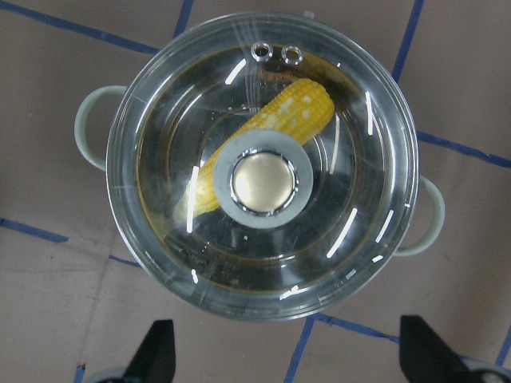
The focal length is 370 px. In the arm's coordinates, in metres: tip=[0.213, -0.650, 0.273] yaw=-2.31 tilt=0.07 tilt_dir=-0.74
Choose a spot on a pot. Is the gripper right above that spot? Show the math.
Pot: pixel (263, 179)
Spot straight below the gripper: (269, 237)
Offset right in the picture ≈ -0.006 m
Offset up in the picture ≈ 0.062 m
Picture right, in the arm's axes = (cos(yaw), sin(yaw)) = (cos(-2.31), sin(-2.31)) = (-0.674, -0.739)
Picture up, in the arm's axes = (-sin(yaw), cos(yaw)) = (0.739, -0.674)
Move = offset right × picture right + offset up × picture up = -0.006 × (-0.674, -0.739) + 0.062 × (0.739, -0.674) = (0.050, -0.037) m
Goal = tip + move = (0.213, -0.650) + (0.050, -0.037) = (0.263, -0.687) m
Distance to move = √(0.050² + (-0.037)²) = 0.062 m
Lined up (within 0.02 m)? 0.062 ≥ 0.02, so no
